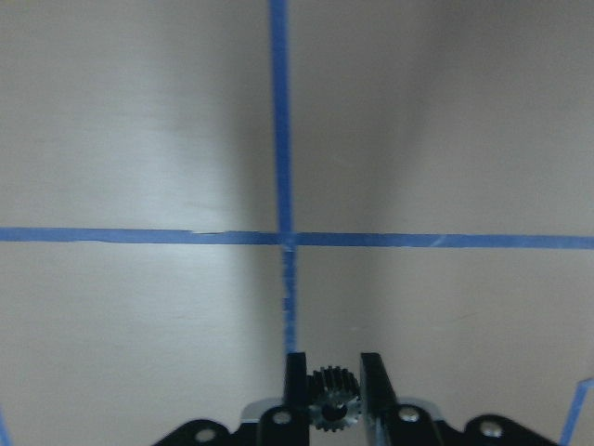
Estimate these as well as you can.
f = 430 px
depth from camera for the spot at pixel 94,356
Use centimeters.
The camera is 32.6 centimeters from the spot at pixel 94,356.

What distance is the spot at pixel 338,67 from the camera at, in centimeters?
Depth: 25.2 centimeters.

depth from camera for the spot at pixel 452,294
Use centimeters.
Somewhere near 31.4 centimeters.

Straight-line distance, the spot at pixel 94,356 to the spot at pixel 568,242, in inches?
Around 14.0 inches.

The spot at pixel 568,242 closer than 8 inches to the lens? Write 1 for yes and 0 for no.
0

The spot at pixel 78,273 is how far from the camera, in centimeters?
Roughly 29.9 centimeters.

